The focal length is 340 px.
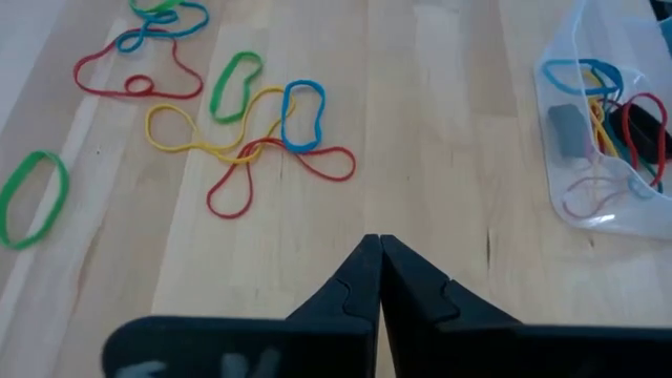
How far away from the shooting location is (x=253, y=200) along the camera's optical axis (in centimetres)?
25.4

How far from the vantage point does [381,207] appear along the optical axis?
26.2 centimetres

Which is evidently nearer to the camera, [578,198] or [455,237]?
[455,237]

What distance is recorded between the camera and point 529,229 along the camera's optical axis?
0.876 ft

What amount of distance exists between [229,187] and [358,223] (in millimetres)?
101

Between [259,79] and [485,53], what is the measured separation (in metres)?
0.221

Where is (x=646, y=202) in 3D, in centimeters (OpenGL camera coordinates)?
(25.6, -0.8, -28.0)

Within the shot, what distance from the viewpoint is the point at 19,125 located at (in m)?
0.257

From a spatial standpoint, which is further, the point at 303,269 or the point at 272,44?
the point at 272,44

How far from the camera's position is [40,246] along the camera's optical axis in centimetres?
22.7

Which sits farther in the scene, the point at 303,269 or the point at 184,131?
the point at 184,131

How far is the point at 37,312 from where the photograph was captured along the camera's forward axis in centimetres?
21.2

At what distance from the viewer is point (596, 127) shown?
0.964ft

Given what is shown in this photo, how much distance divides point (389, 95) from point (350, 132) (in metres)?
0.054

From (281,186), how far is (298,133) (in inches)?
1.90

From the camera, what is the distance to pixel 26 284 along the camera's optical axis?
0.218 m

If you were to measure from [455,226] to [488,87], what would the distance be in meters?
0.145

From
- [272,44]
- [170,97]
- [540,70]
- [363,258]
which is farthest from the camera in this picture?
[540,70]

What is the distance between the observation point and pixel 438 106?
0.303 meters

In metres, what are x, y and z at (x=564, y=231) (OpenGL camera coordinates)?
(0.180, -0.031, -0.269)

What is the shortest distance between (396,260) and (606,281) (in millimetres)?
261

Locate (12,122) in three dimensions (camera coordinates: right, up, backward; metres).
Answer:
(-0.250, 0.054, -0.257)

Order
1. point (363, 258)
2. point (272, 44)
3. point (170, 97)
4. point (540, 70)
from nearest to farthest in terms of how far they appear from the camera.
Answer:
point (363, 258) < point (170, 97) < point (272, 44) < point (540, 70)
